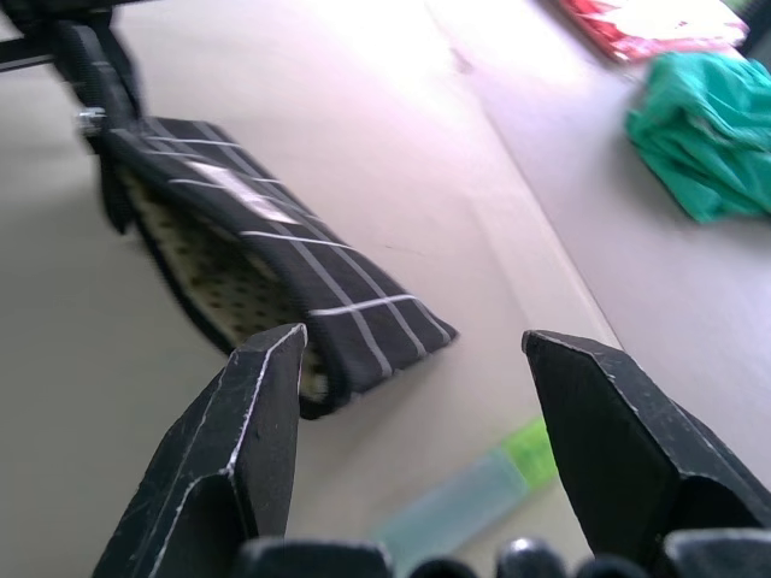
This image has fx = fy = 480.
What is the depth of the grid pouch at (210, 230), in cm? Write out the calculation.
Physical span ~ 15.2 cm
Endpoints: (104, 140), (385, 380)
Apparent span = sqrt((385 - 104)**2 + (380 - 140)**2) = 370 px
Depth = focal length * physical span / apparent span = 480 * 15.2 / 370 = 19.7 cm
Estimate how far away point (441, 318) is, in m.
0.272
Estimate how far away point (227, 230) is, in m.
0.181
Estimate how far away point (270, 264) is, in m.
0.178
